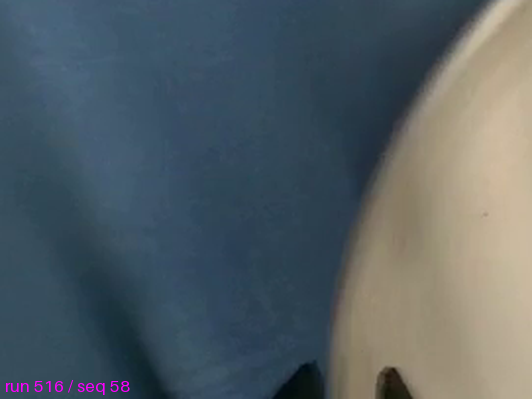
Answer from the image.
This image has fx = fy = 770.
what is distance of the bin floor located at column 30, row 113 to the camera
17.5 centimeters
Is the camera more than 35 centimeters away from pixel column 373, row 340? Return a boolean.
false
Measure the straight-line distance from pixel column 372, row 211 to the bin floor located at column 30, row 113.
7.7 centimeters
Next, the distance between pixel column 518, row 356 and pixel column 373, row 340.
4.7 centimeters
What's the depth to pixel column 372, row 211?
18.2 centimeters
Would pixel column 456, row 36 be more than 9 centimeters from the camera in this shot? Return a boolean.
true
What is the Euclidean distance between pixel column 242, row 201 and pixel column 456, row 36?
6.3 centimeters
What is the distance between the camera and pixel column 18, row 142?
17.7 centimeters
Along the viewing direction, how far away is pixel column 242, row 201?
18.8 centimeters
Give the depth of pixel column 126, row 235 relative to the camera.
18.8 centimeters
